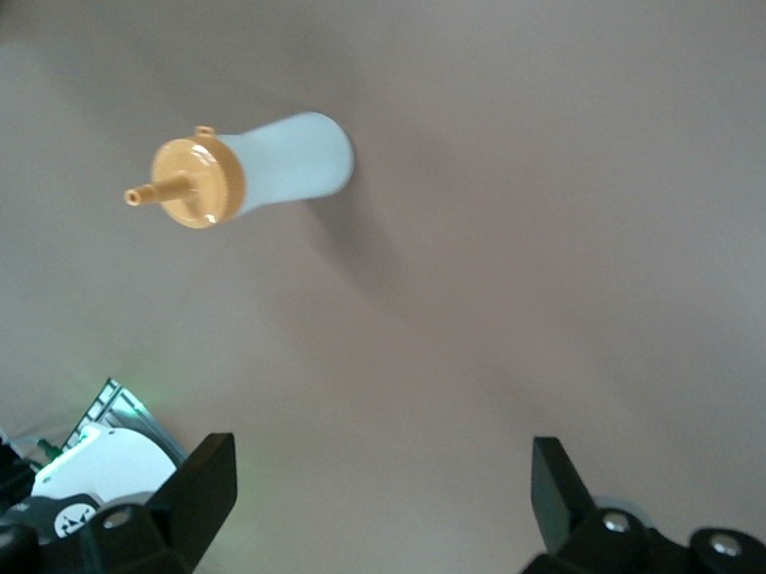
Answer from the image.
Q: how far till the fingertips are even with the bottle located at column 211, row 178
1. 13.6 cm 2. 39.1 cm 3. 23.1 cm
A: 1
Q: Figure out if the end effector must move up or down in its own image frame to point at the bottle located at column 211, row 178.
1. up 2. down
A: 1
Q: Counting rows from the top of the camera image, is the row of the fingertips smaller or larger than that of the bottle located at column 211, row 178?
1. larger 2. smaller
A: 1
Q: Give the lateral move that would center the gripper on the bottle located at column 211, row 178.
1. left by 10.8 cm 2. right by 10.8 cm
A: 1
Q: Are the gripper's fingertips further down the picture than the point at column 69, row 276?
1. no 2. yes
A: 2
